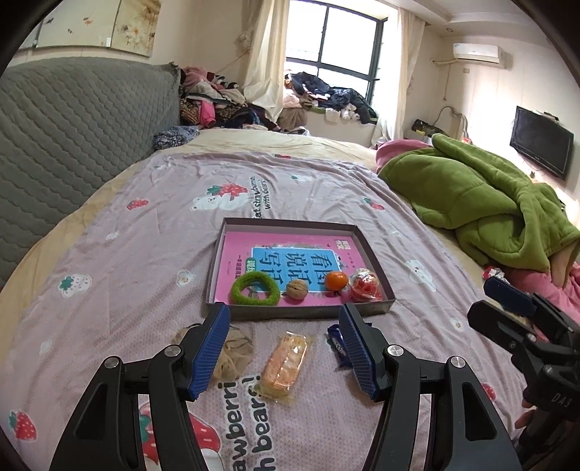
distance from the bedspread at (145, 254) to the red wrapped sweet at (366, 287): 406 mm.
the pink book at (283, 250) camera range: 449 mm.
d(the shallow box at (301, 312), pixel (284, 238)): 199 mm.
the blue snack packet at (336, 342) camera distance: 281 mm.
